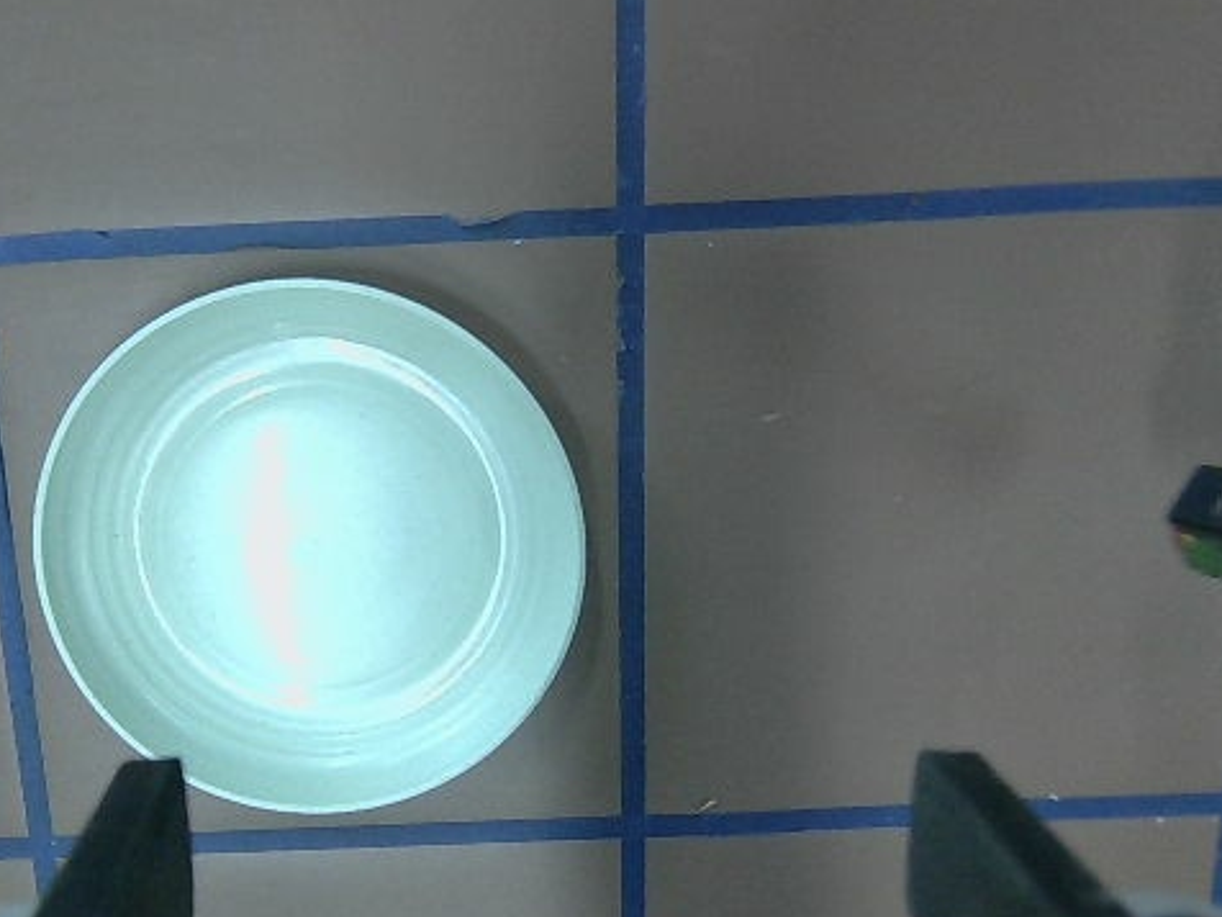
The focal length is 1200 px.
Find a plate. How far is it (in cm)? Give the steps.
Pixel: (306, 530)
Opposite edges: (34, 544), (584, 544)
Size in the image = 584 − 34 = 550 px
Actual size ≈ 19.7 cm
Distance from the camera = focal length × actual size / size in the image = 1200 × 19.7 / 550 = 43.0 cm
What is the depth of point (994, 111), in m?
0.416
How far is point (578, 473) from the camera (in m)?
0.447
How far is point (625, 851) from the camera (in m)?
0.484
